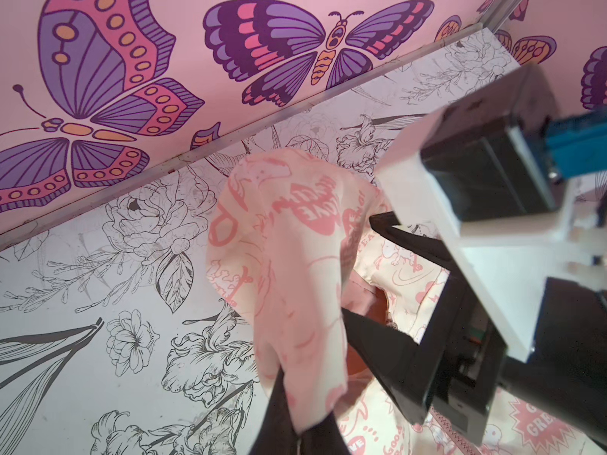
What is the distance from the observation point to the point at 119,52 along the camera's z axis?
226 millimetres

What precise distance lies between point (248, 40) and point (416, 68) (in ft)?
1.021

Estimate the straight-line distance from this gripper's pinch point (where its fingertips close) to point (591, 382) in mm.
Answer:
109

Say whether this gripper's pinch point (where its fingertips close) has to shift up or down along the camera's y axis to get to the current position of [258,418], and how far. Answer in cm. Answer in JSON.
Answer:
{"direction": "down", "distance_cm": 15.0}

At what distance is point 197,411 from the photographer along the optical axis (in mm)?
282

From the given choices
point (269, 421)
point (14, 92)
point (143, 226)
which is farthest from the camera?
point (143, 226)

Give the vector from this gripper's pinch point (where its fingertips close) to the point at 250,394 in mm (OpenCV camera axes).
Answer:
(-60, 129, 195)

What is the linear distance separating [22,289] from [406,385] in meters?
0.411

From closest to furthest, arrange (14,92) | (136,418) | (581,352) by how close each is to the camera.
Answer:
(581,352) → (14,92) → (136,418)

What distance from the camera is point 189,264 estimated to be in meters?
0.319

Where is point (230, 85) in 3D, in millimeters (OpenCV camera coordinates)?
(-92, -169, 320)

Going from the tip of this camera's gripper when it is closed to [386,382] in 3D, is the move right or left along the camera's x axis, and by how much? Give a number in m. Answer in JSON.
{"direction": "right", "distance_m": 0.037}

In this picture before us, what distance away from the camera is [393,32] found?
1.325ft

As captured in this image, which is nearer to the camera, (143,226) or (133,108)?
(133,108)

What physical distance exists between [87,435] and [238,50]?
0.419 m

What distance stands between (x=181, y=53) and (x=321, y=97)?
0.230 metres

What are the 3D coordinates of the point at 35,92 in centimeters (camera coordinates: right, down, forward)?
(-23.5, -11.1, 21.8)

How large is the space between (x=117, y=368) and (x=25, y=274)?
0.152m

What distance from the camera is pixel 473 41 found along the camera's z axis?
47.6cm

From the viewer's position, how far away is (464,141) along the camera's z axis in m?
0.062

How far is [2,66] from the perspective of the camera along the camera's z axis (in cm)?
19.4

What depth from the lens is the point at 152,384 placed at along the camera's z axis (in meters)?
0.283

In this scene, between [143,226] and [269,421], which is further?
[143,226]

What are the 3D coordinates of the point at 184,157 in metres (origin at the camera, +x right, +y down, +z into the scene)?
(-0.174, -0.096, 0.368)

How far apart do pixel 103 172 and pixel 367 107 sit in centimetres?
38.9

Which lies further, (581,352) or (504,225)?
(581,352)

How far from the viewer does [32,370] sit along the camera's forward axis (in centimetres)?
27.3
